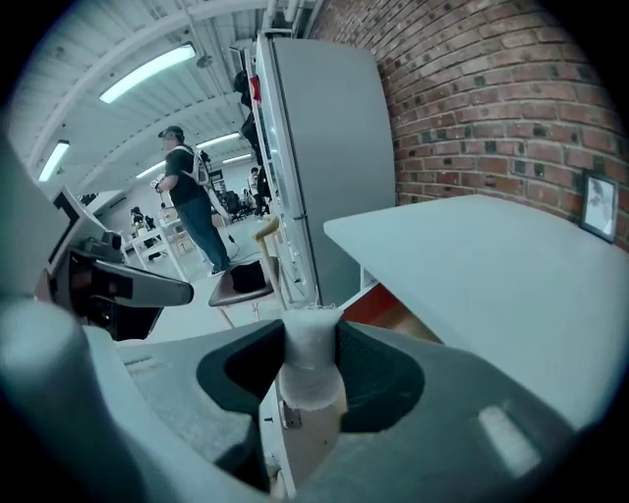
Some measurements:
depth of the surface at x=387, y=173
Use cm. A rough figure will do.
roughly 62 centimeters
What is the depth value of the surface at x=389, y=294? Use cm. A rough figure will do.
roughly 30 centimeters
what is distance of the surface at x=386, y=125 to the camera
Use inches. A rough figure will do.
roughly 21 inches
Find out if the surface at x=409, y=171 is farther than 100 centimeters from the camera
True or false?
false
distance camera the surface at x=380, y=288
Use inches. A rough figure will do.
roughly 11 inches
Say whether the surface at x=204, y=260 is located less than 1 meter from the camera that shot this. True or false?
false
